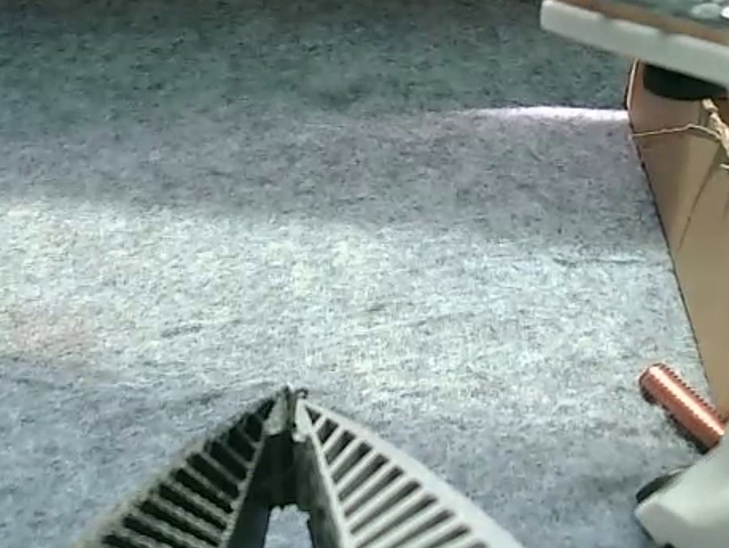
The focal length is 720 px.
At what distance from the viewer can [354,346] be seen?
21.8 cm

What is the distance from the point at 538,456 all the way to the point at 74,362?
13.9 cm

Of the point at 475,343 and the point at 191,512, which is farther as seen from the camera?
the point at 475,343

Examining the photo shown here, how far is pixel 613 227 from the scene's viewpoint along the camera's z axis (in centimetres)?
25.1

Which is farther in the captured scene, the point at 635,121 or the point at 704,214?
the point at 635,121

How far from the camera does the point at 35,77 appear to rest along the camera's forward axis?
30.8 cm

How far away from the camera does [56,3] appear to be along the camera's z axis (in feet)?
1.136

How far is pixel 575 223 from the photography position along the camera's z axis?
0.828 feet

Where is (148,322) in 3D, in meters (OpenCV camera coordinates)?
(-0.068, 0.015, 0.224)

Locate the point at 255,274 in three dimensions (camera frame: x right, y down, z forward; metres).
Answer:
(-0.036, 0.000, 0.237)

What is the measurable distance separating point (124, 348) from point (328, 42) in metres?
0.175

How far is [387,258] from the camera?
0.792 feet

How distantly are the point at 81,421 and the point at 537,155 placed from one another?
18.5cm

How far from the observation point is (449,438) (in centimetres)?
19.9

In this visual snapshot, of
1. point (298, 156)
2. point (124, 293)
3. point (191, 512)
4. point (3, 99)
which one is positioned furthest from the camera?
point (3, 99)

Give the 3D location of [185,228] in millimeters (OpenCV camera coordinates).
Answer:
(-63, -16, 251)

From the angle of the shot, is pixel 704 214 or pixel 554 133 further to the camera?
pixel 554 133

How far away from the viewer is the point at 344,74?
30.9 cm

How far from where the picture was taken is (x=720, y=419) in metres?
0.195

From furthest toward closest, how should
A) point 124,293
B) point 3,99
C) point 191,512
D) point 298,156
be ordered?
point 3,99 > point 298,156 > point 124,293 > point 191,512

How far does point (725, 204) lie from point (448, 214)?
0.087 m

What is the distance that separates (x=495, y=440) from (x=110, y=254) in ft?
0.462

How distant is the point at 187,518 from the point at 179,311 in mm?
139
